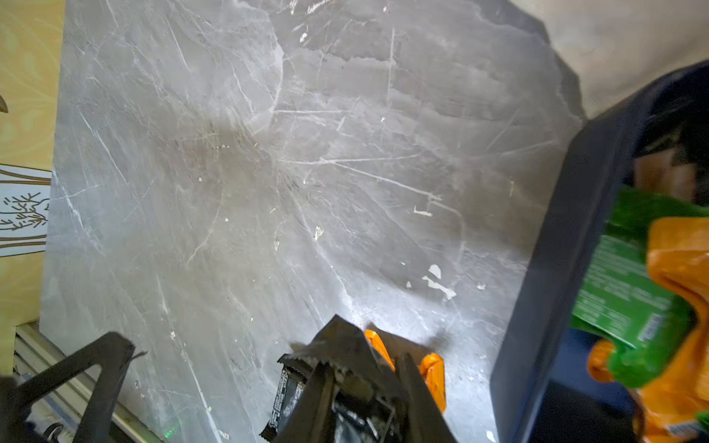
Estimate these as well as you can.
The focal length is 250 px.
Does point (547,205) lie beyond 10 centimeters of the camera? Yes.
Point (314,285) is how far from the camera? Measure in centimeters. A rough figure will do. About 21 centimeters.
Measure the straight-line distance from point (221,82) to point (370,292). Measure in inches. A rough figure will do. About 9 inches.
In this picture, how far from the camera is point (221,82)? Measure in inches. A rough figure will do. About 9 inches.
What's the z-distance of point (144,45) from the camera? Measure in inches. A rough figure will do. About 11 inches.
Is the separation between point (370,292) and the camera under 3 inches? No.
